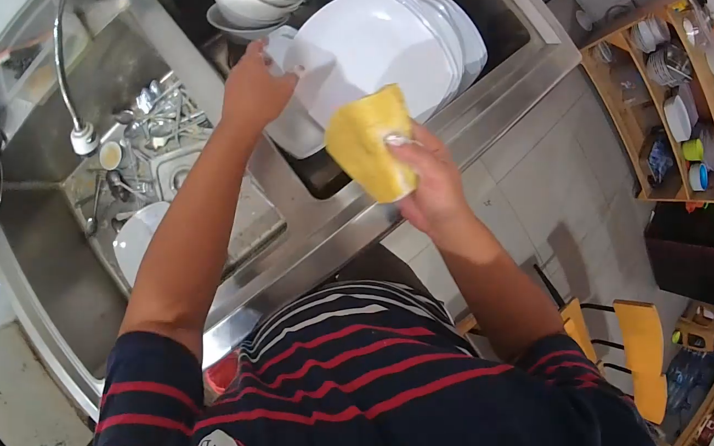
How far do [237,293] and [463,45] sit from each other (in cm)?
57.7

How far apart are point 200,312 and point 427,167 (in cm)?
26.9

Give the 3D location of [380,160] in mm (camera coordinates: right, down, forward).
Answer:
(22, -57, 306)

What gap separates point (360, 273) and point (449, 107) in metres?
0.38

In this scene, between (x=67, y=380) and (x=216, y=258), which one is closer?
(x=216, y=258)

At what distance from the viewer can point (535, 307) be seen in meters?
0.35

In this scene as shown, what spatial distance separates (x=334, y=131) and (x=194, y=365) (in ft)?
0.91

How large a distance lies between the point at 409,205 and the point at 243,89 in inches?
8.62

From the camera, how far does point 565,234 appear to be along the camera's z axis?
153.4cm

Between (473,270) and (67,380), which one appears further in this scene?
(67,380)

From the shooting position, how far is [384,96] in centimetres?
27.9

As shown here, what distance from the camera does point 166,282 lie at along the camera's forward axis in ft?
0.94

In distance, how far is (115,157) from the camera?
0.66 m

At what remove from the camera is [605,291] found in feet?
5.38

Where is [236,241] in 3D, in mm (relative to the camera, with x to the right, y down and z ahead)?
(-275, 44, 738)

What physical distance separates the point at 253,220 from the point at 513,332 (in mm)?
580

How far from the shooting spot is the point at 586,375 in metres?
0.23

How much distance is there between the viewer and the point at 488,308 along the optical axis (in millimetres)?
359

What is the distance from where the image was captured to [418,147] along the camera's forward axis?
0.974ft

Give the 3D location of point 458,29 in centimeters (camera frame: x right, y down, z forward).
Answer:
(19.8, -35.6, 53.7)
